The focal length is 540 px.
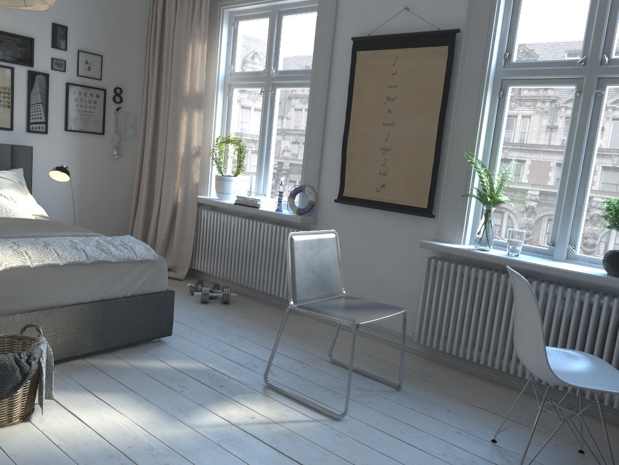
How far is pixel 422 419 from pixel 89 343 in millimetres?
1758

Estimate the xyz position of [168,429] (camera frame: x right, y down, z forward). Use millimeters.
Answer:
(-592, 784, 2248)

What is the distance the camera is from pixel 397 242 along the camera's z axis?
11.7 ft

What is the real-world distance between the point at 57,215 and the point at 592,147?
425cm

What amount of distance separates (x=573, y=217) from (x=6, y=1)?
283 cm

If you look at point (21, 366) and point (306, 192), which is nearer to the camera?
point (21, 366)

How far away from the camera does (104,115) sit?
496 centimetres

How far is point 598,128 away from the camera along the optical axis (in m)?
2.86

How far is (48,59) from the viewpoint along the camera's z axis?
4512 mm

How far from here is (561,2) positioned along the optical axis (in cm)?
297

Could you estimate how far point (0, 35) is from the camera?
420 centimetres

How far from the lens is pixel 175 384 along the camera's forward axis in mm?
2680

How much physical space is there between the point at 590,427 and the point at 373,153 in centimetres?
203

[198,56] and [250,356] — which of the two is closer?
[250,356]

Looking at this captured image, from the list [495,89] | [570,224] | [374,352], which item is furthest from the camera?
[374,352]

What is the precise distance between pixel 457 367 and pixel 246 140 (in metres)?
2.58

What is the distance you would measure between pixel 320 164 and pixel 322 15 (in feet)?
3.49

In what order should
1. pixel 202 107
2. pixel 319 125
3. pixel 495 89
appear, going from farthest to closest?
1. pixel 202 107
2. pixel 319 125
3. pixel 495 89

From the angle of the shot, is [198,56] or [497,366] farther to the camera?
[198,56]

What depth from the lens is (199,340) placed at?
3320 millimetres

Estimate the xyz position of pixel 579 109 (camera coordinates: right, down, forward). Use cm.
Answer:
(146, -72, 289)

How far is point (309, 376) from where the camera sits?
116 inches

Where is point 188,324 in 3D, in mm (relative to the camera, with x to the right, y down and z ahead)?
(-808, 552, 3592)
